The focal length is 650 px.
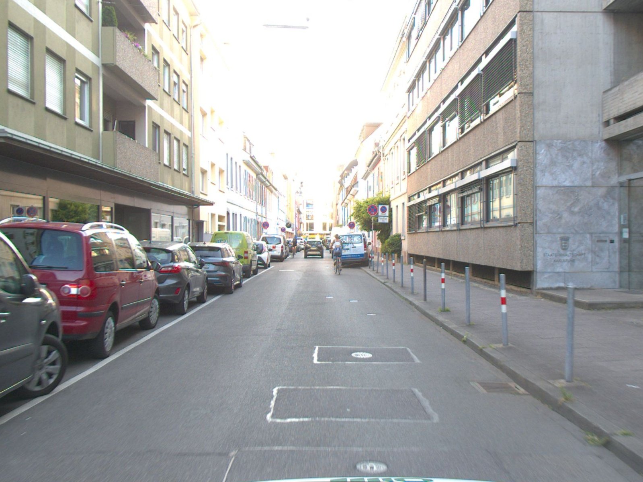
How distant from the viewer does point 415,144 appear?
3315cm

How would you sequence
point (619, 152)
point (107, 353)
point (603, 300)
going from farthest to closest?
point (619, 152), point (603, 300), point (107, 353)

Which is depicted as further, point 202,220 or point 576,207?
point 202,220

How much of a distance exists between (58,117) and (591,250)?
13.6 meters

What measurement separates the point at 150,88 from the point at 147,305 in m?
14.4

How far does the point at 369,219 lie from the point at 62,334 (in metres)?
38.6

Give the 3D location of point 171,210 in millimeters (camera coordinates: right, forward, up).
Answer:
(-6513, 28583, 1281)

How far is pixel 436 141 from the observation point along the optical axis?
27.9 meters

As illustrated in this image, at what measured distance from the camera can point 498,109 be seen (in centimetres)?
1773

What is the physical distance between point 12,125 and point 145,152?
8804 millimetres

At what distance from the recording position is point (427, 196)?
97.3 ft

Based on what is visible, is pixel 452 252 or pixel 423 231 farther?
pixel 423 231

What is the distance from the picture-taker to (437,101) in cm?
2745

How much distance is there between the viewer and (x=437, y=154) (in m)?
27.4

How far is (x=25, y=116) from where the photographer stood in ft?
48.2

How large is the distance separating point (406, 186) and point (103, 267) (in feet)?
98.4

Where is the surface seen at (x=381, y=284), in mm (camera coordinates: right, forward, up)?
(2110, 22641, -1460)

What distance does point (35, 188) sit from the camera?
1509cm

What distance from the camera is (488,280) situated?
2047 cm

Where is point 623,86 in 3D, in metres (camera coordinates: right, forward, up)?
(6.93, 14.62, 3.37)

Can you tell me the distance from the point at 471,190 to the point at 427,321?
9268 millimetres

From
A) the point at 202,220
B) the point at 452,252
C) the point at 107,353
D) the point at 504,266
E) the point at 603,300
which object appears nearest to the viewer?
the point at 107,353

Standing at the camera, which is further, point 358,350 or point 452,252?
point 452,252
